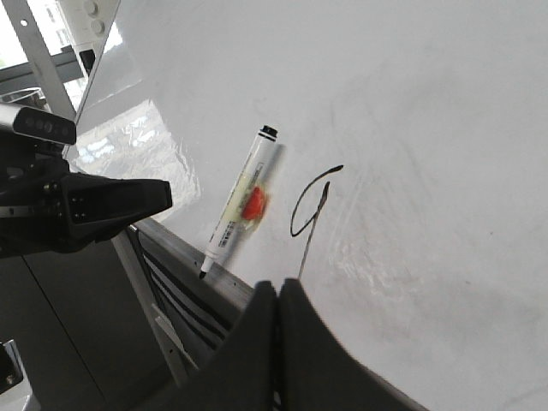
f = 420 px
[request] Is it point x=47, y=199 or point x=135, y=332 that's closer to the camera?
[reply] point x=47, y=199
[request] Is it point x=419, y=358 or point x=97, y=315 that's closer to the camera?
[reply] point x=419, y=358
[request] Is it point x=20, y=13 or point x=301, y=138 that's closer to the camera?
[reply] point x=301, y=138
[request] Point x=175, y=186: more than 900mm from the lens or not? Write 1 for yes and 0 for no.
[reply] 0
